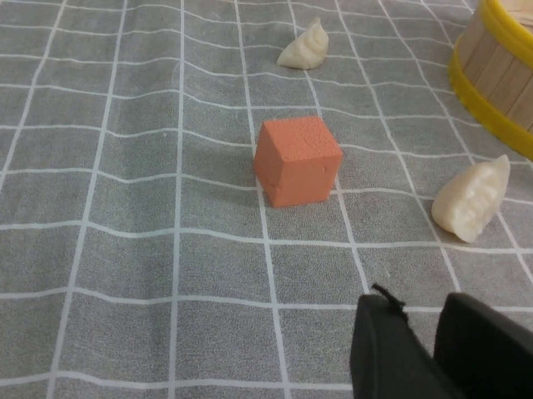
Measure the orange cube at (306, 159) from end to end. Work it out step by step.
Actual span ~ 5.3 cm
Edge pixels: (254, 165), (342, 156)
Apparent span = sqrt((342 - 254)**2 + (165 - 156)**2) = 88 px
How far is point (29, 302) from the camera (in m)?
0.223
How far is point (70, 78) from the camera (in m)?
0.343
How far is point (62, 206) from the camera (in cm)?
26.3
